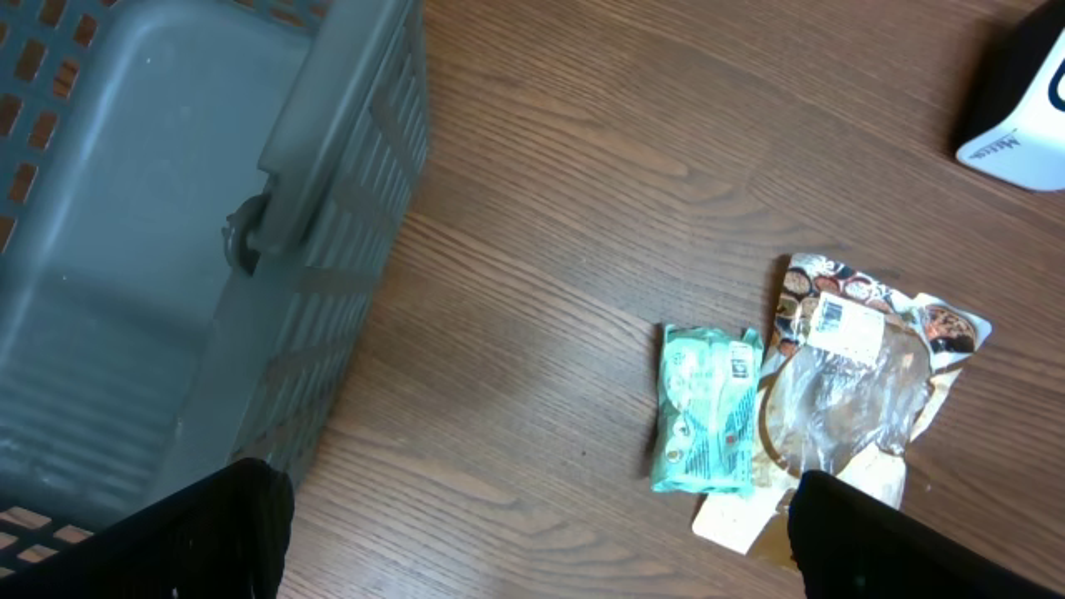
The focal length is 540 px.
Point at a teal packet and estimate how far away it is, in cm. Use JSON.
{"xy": [708, 368], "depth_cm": 38.9}
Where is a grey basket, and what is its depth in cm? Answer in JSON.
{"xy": [190, 105], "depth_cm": 38.1}
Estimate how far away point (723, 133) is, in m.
0.417
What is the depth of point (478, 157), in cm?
40.9
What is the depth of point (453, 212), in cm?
40.8
